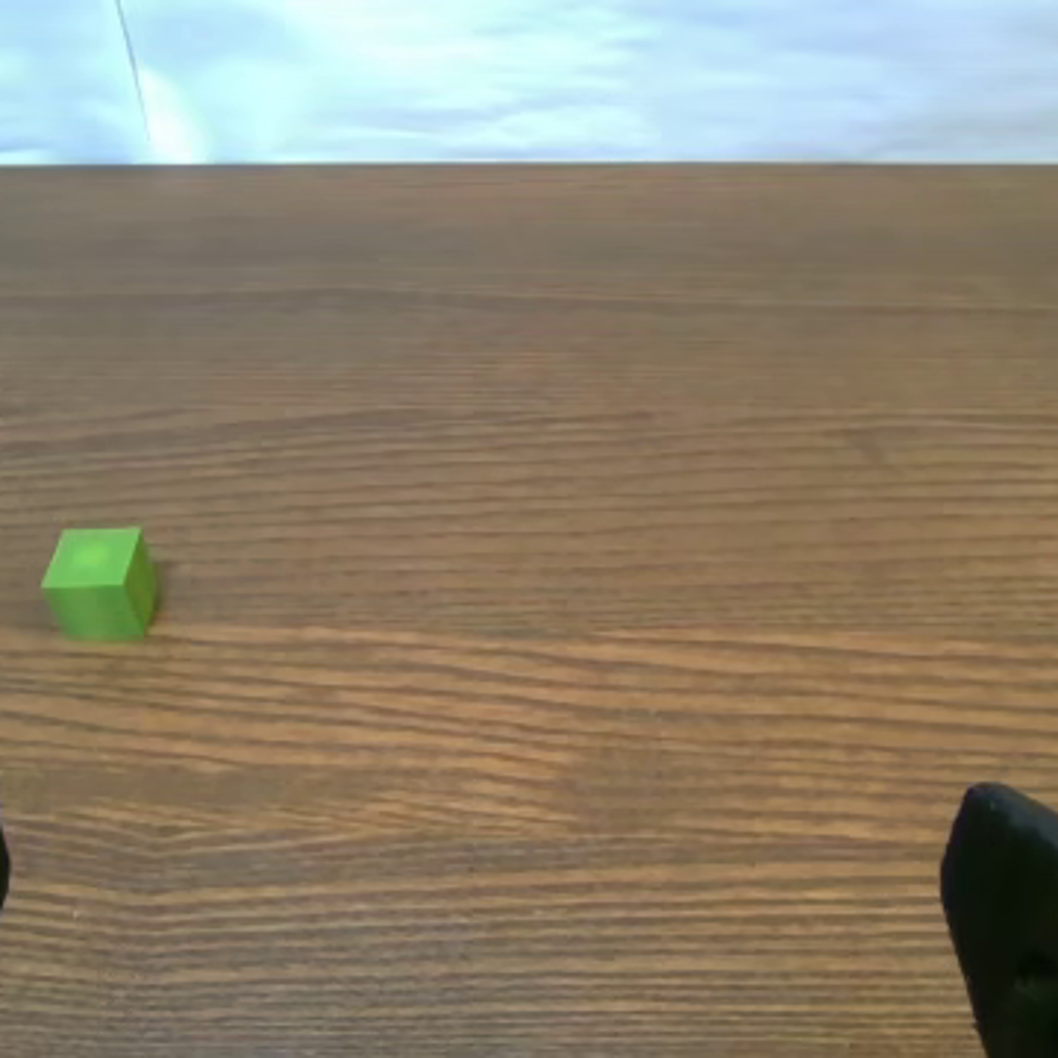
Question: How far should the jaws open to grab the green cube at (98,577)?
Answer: Around 3.5 cm.

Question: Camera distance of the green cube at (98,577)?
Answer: Around 30.9 cm.

